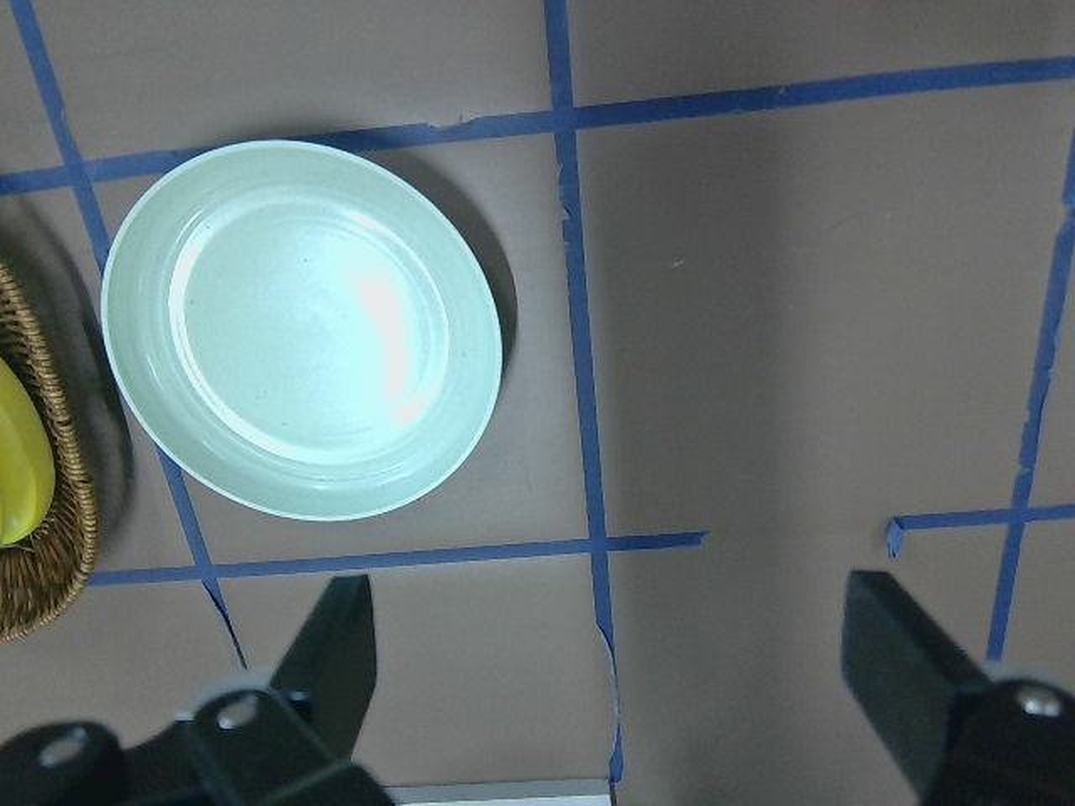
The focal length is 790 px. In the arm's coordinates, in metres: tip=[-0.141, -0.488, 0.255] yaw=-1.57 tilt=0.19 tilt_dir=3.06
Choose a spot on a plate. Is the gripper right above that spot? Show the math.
Plate: at (299, 323)
Going straight down, the gripper lands at: (591, 283)
Offset right in the picture ≈ -0.149 m
Offset up in the picture ≈ -0.018 m
Picture right, in the arm's axes = (cos(yaw), sin(yaw)) = (cos(-1.57), sin(-1.57)) = (0.001, -1.000)
Picture up, in the arm's axes = (-sin(yaw), cos(yaw)) = (1.000, 0.001)
Move = offset right × picture right + offset up × picture up = -0.149 × (0.001, -1.000) + (-0.018) × (1.000, 0.001) = (-0.018, 0.149) m
New position = tip + move = (-0.141, -0.488) + (-0.018, 0.149) = (-0.159, -0.339) m
Distance to move = √((-0.018)² + 0.149²) = 0.150 m
Lined up (within 0.02 m)? 0.150 ≥ 0.02, so no
